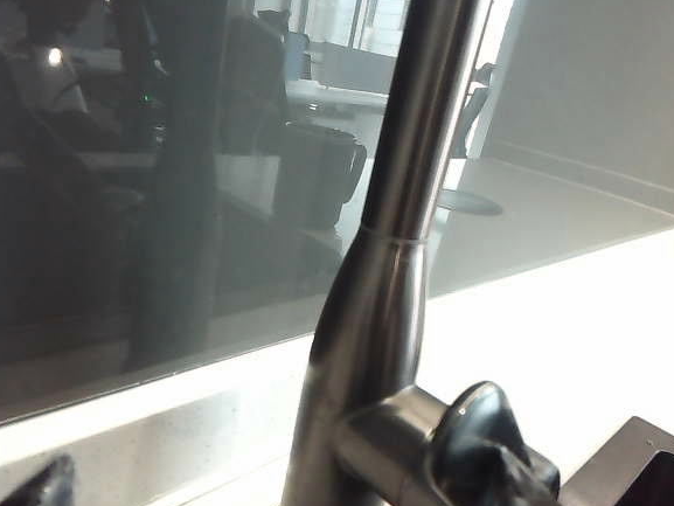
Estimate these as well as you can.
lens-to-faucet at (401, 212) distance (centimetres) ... 16.9
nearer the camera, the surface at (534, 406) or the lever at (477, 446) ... lever at (477, 446)
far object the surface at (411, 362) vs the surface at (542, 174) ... surface at (542, 174)
